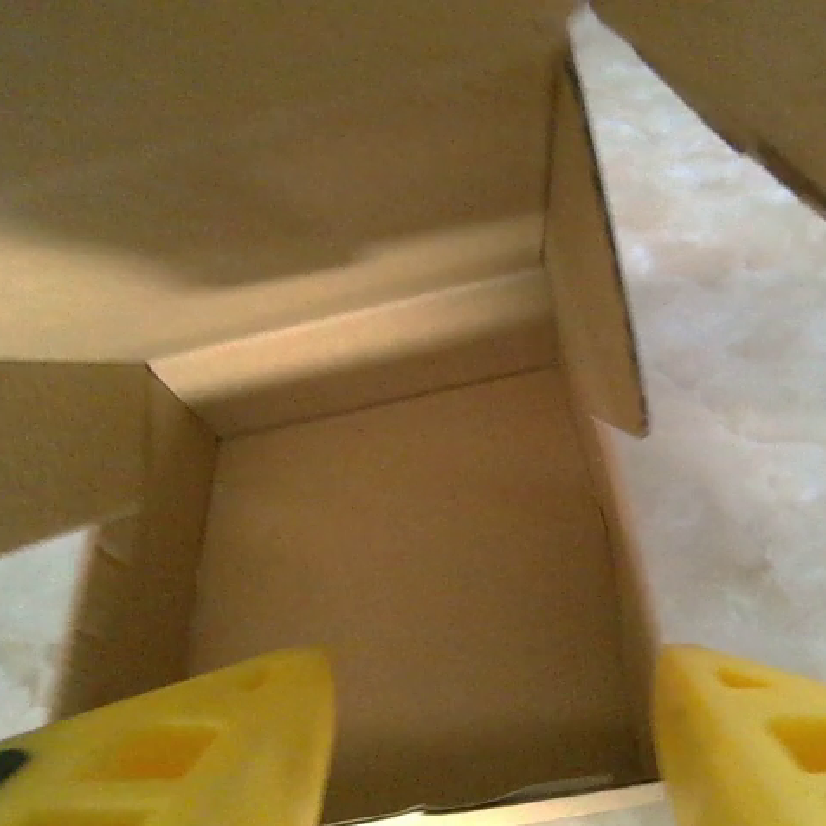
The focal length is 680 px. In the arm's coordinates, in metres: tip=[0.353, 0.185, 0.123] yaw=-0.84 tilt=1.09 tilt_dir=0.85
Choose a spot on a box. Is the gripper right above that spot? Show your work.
Box: pixel (284, 324)
Where the gripper would land: (576, 790)
Error right in the image ≈ -0.078 m
Error up in the image ≈ 0.126 m
Image right, in the arm's axes = (cos(yaw), sin(yaw)) = (cos(-0.84), sin(-0.84)) = (0.667, -0.745)
Image up, in the arm's axes = (-sin(yaw), cos(yaw)) = (0.745, 0.667)
Move = error right × image right + error up × image up = -0.078 × (0.667, -0.745) + 0.126 × (0.745, 0.667) = (0.042, 0.142) m
Target = tip + move = (0.353, 0.185) + (0.042, 0.142) = (0.395, 0.327) m
Length of the move = √(0.042² + 0.142²) = 0.148 m
Lined up (within 0.02 m)? 0.148 ≥ 0.02, so no
